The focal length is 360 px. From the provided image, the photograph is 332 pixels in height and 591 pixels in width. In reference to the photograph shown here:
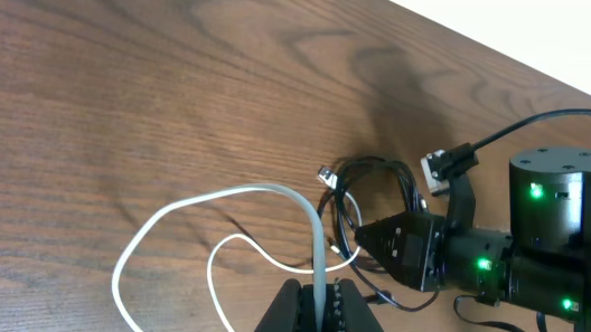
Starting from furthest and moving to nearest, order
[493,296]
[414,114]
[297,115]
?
[414,114], [297,115], [493,296]

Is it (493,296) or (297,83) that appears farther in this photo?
(297,83)

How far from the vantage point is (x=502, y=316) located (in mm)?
554

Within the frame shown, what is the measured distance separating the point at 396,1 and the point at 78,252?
1.555 feet

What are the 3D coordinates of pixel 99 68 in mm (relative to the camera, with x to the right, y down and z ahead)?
(-164, -82, 315)

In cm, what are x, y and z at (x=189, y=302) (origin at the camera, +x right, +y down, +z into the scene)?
(-9.5, 12.3, 33.2)

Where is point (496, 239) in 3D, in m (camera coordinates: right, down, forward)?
(0.161, 0.059, 0.279)

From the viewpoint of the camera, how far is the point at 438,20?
1.762 feet

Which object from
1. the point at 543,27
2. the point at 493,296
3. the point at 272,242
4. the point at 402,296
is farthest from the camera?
the point at 543,27

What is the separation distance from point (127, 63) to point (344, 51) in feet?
0.80

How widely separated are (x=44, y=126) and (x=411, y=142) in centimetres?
40.3

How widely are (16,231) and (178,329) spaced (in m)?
0.15

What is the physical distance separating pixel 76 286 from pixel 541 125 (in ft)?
2.50

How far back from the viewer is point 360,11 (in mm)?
465

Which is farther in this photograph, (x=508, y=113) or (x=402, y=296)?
(x=508, y=113)

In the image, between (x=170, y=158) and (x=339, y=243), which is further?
(x=339, y=243)

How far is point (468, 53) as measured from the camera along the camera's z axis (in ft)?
1.87

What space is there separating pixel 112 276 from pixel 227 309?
106 millimetres

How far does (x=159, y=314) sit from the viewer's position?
1.048ft

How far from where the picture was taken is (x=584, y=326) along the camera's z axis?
0.22 m

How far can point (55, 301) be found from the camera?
0.939 ft

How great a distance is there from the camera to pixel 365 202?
1.445 ft

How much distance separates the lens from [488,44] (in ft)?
1.96
